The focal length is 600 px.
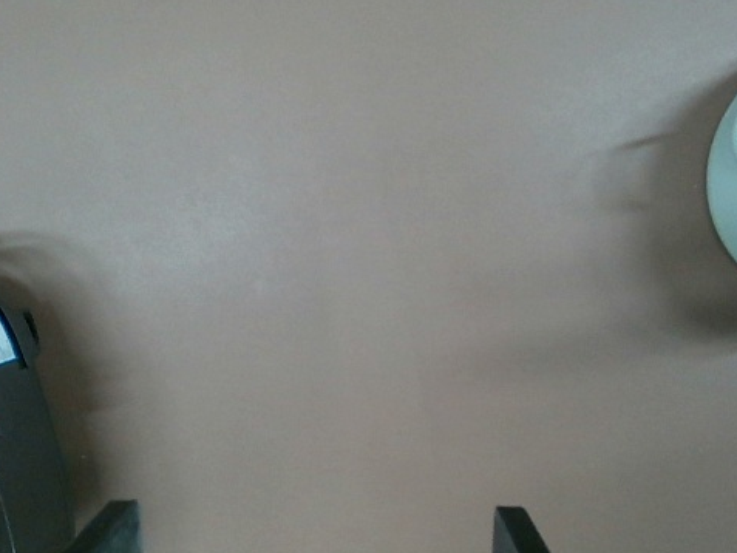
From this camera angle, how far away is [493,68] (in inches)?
23.32

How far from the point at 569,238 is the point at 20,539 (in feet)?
1.89

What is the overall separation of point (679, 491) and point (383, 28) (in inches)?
21.89

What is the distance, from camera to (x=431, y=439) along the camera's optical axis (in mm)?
614

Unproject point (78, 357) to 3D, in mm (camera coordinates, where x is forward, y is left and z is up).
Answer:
(616, 305, -85)

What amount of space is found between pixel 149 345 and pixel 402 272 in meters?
0.27

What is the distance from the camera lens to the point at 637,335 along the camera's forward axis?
1.983ft

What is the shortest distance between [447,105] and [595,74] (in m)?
0.14

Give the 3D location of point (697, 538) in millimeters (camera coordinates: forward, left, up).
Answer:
(614, -345, -274)

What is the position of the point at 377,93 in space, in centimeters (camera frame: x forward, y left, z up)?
(59.5, -0.9, 17.8)

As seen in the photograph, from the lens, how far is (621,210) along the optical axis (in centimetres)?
59.8

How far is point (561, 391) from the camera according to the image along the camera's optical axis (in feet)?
2.00

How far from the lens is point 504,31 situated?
590mm

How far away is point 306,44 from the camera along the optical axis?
0.59 m

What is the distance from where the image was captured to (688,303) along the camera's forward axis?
23.68 inches

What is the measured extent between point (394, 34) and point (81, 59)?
0.31 m

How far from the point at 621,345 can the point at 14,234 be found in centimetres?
63.1

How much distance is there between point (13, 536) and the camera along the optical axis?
1.589 feet
